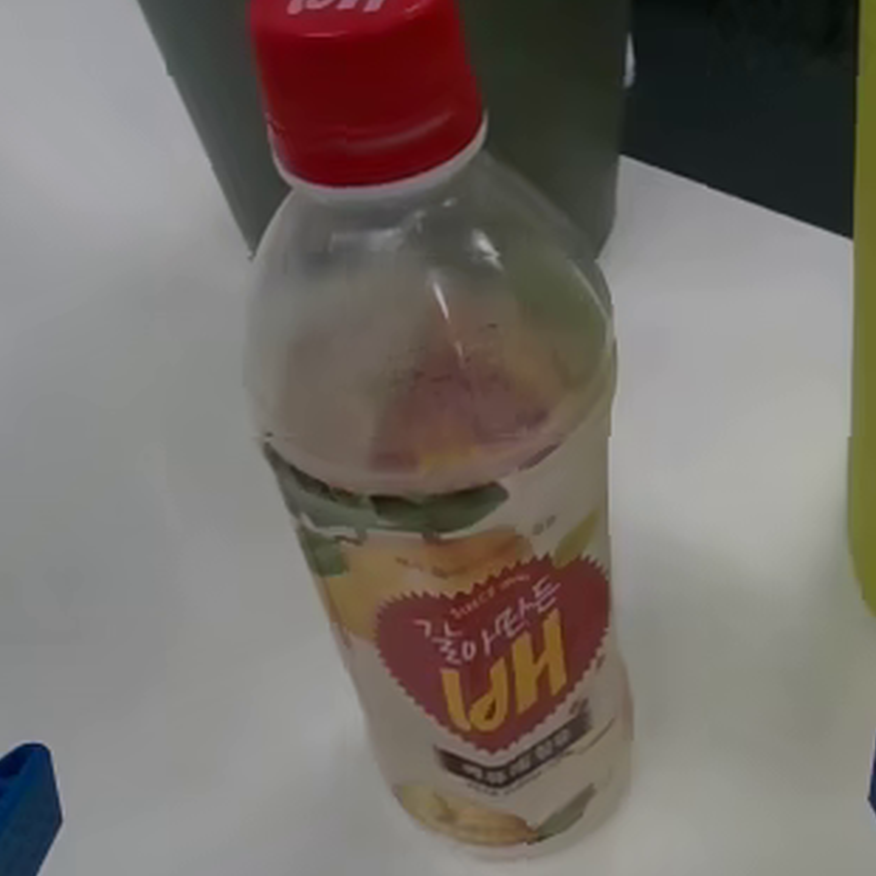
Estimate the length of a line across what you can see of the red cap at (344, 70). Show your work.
Actual size: about 2.8 cm
Edge pixels: (262, 90), (462, 43)
Size in pixels = sqrt((462 - 262)^2 + (90 - 43)^2) = 205 px
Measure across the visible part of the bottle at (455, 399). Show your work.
Actual size: about 6.0 cm
Edge pixels: (253, 409), (610, 393)
Size in pixels = sqrt((610 - 253)^2 + (409 - 393)^2) = 357 px
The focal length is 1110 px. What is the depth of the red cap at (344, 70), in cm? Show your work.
Distance from the camera = focal length * actual size / size in pixels = 1110 * 2.8 / 205 = 15.2 cm
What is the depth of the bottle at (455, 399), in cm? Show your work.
Distance from the camera = focal length * actual size / size in pixels = 1110 * 6.0 / 357 = 18.7 cm
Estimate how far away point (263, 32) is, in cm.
14.6
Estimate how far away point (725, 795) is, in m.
0.283
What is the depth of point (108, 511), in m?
0.381
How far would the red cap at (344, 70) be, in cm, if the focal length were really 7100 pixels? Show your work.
Distance from the camera = focal length * actual size / size in pixels = 7100 * 2.8 / 205 = 97.0 cm
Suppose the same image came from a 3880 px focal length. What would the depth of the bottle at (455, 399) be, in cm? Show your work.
Distance from the camera = focal length * actual size / size in pixels = 3880 * 6.0 / 357 = 65.2 cm
